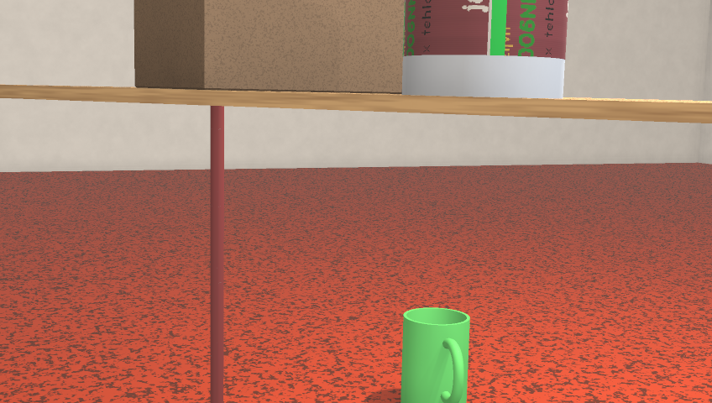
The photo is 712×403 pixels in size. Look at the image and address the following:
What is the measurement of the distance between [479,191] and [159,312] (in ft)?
5.490

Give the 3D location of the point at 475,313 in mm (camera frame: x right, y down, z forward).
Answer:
(171, 160, 1213)

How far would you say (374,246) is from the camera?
67.59 inches

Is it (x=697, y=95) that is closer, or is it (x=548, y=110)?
(x=548, y=110)

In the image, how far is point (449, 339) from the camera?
2.623 feet

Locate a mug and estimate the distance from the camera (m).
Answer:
(435, 356), 0.810 m

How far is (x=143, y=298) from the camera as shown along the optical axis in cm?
125.5

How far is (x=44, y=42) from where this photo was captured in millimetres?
2954

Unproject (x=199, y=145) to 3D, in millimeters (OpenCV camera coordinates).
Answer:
(-591, -211, 3204)

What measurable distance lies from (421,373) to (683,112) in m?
0.587

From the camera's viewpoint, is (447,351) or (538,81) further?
(447,351)

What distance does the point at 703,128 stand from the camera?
4.097 meters

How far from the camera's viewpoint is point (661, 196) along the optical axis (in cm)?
270.5

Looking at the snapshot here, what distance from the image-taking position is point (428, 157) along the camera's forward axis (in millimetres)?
3576

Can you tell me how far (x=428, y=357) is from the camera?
0.812 meters

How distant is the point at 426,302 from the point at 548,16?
983mm

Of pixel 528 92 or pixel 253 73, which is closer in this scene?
pixel 528 92

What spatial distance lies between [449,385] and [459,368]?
4.6 cm
